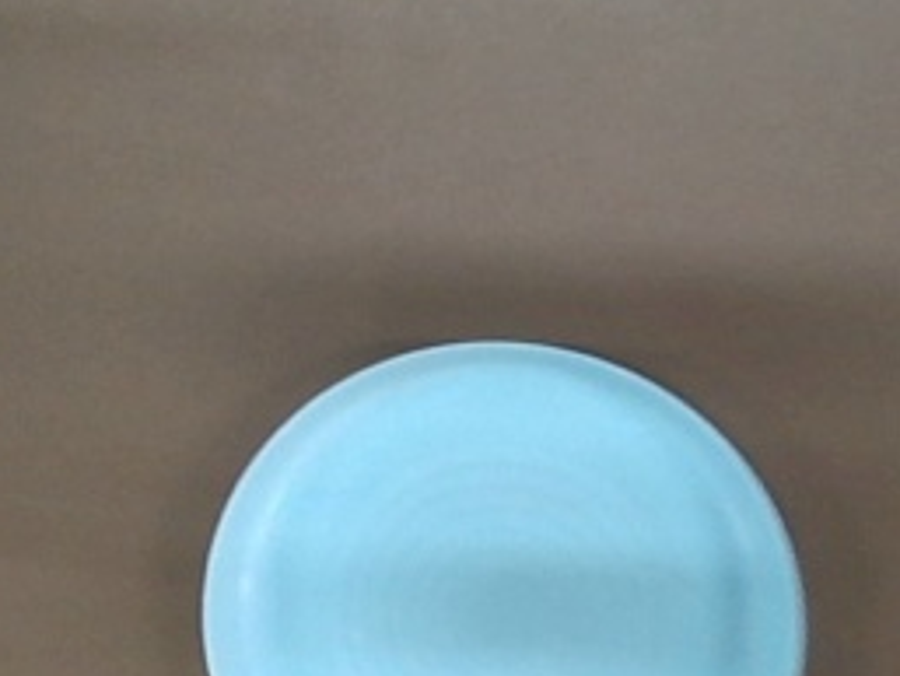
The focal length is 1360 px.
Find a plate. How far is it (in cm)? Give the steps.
Pixel: (509, 639)
Opposite edges: (204, 623), (803, 623)
Size in pixels = 803 - 204 = 599 px
Physical size ≈ 18.6 cm
Distance from the camera = focal length * physical size / size in pixels = 1360 * 18.6 / 599 = 42.2 cm
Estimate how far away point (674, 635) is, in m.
0.420
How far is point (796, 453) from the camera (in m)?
0.409
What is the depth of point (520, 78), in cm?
39.0
